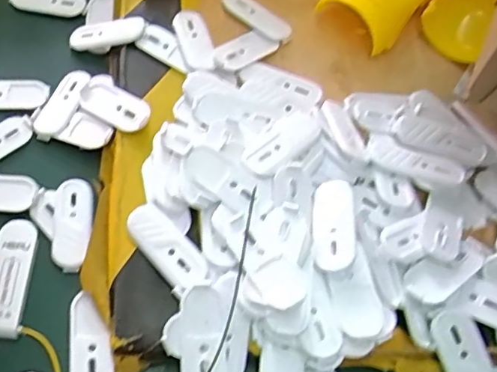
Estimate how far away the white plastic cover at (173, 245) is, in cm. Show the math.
Endpoints: (139, 206), (202, 285)
Physical size: about 4.9 cm
Apparent size = sqrt((202 - 139)^2 + (285 - 206)^2) = 101 px
Focal length: about 570 px
Distance = focal length * physical size / apparent size = 570 * 4.9 / 101 = 27.7 cm
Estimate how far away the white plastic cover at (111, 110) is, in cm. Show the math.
Endpoints: (82, 90), (147, 123)
Physical size: about 4.1 cm
Apparent size = sqrt((147 - 82)^2 + (123 - 90)^2) = 73 px
Distance = focal length * physical size / apparent size = 570 * 4.1 / 73 = 32.0 cm
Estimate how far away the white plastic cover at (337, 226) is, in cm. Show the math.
Endpoints: (332, 180), (335, 272)
Physical size: about 4.3 cm
Apparent size = sqrt((335 - 332)^2 + (272 - 180)^2) = 92 px
Distance = focal length * physical size / apparent size = 570 * 4.3 / 92 = 26.6 cm
